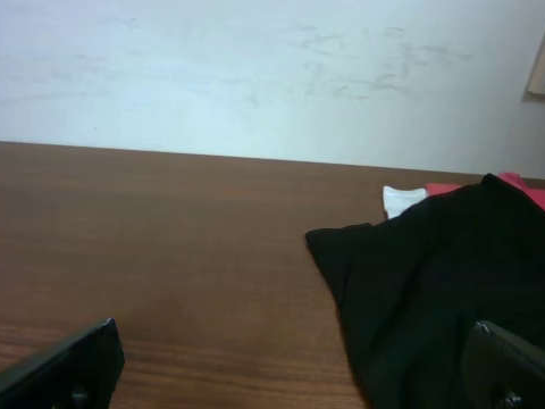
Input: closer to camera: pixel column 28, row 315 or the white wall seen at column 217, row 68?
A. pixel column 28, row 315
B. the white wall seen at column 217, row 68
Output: A
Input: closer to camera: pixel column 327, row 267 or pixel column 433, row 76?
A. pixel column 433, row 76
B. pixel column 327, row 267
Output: B
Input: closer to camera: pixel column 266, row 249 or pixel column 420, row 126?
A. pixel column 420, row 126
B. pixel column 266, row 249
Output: B
